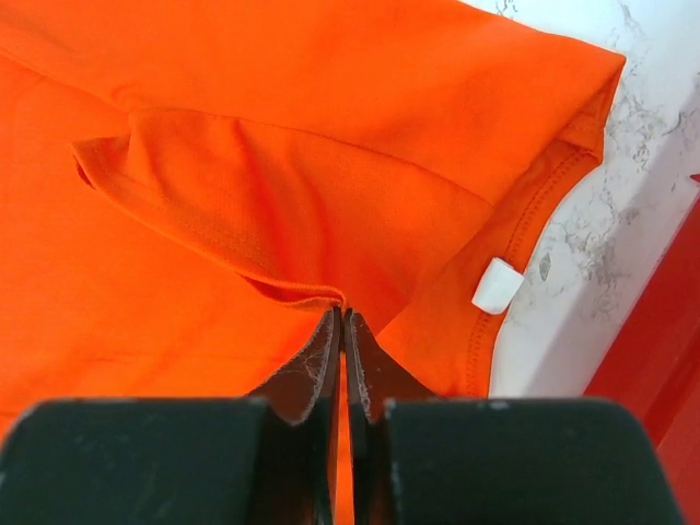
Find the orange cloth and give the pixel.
(219, 109)
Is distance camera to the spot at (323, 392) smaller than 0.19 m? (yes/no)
yes
